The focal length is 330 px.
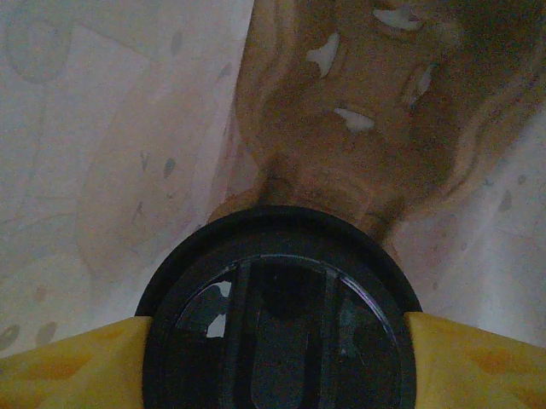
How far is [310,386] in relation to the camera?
7.8cm

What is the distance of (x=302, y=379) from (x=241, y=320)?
20 mm

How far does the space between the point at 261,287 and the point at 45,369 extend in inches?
1.92

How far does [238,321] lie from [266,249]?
0.062 feet

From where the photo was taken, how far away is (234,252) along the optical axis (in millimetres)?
85

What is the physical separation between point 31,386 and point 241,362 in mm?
41

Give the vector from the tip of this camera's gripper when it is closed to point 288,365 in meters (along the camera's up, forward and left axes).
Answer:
(-0.003, -0.014, -0.002)

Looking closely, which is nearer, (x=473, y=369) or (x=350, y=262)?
(x=473, y=369)

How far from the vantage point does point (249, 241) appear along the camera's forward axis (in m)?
0.09

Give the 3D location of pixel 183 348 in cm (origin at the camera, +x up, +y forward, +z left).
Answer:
(-3.6, 8.2, 2.2)

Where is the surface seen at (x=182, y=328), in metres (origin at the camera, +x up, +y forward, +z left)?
(-0.031, 0.083, 0.023)

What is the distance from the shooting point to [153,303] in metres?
0.09

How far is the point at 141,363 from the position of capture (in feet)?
0.27

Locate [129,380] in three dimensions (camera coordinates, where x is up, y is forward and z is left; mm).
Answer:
(-40, 76, 33)

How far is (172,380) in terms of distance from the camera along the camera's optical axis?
81 millimetres

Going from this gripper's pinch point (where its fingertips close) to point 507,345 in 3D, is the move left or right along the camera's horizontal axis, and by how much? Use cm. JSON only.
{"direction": "right", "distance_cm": 4.9}

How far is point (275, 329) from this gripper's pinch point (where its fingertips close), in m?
0.01

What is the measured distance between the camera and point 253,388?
0.08m

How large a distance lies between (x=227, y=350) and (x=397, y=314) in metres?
0.04

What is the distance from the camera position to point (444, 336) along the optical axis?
0.07 m

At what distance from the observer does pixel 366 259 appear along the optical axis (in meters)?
0.09
